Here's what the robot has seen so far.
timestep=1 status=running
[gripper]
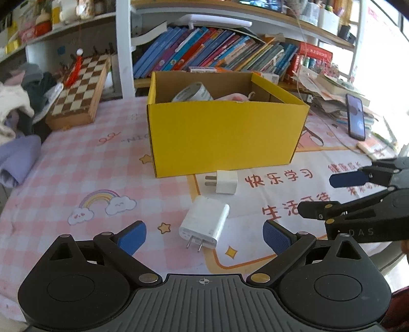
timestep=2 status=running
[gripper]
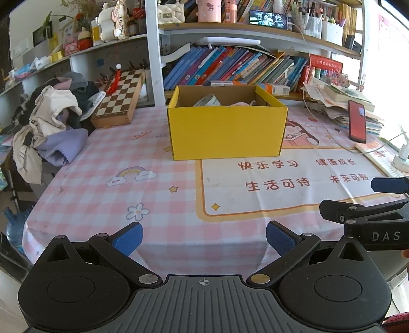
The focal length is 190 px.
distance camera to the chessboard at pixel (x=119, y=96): 0.594 m.
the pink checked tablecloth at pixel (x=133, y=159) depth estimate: 0.421 m.
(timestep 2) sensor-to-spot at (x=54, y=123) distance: 0.434 m.
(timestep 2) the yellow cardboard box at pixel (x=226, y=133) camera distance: 0.374 m.
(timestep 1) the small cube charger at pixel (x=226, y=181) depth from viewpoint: 0.257 m.
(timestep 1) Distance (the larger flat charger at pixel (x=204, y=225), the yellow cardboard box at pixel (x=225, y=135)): 0.127 m.
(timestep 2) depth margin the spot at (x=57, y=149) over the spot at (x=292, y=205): 0.088 m.
